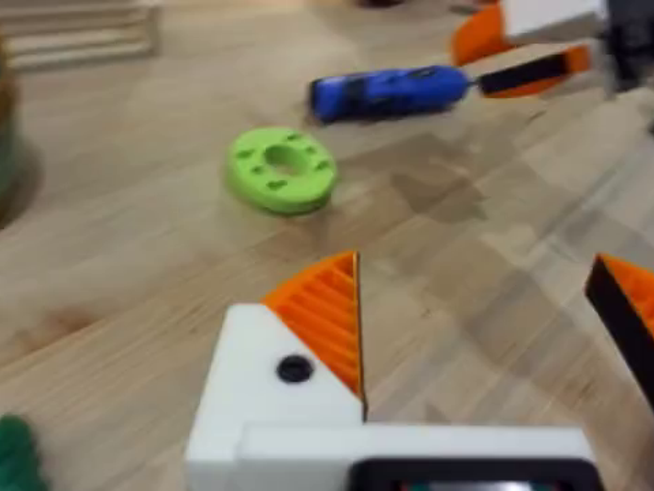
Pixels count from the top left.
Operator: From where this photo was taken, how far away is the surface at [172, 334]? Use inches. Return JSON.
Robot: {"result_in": 12.6}
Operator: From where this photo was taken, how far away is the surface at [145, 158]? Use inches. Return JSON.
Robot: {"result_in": 15.9}
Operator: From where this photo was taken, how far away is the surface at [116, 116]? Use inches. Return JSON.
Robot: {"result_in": 16.8}
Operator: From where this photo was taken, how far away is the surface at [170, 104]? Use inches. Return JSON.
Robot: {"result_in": 17.9}
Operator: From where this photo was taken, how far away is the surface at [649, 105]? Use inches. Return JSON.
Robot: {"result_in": 30.3}
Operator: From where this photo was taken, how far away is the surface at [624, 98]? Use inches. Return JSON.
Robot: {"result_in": 29.7}
